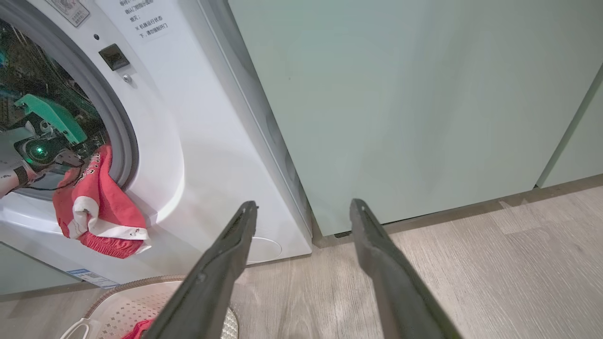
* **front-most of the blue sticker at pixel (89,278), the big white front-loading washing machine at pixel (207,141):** big white front-loading washing machine
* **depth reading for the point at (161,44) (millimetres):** 211
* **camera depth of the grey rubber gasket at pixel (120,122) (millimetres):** 287
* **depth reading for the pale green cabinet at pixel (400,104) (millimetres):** 279
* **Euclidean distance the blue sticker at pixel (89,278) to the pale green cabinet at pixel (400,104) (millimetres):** 811
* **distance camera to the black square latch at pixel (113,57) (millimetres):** 233
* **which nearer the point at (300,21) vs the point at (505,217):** point at (300,21)
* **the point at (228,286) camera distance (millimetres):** 71
